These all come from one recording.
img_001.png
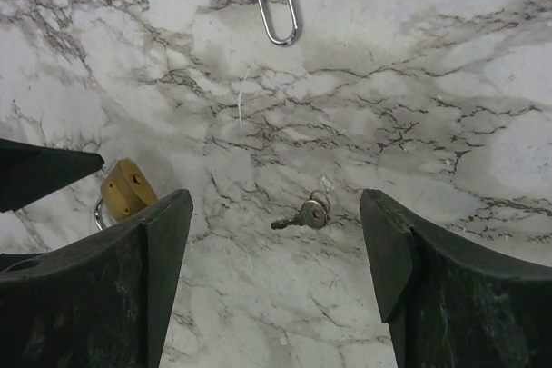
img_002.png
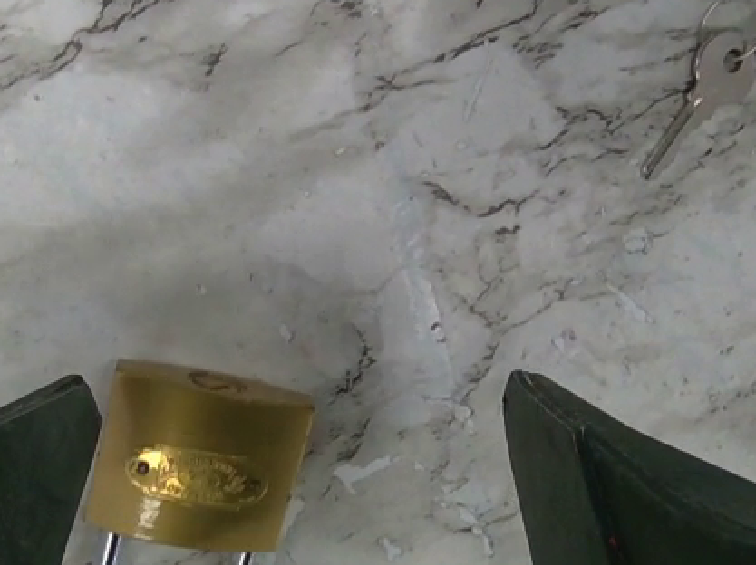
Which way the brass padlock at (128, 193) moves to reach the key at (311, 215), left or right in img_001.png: right.
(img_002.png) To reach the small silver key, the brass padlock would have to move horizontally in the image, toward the right.
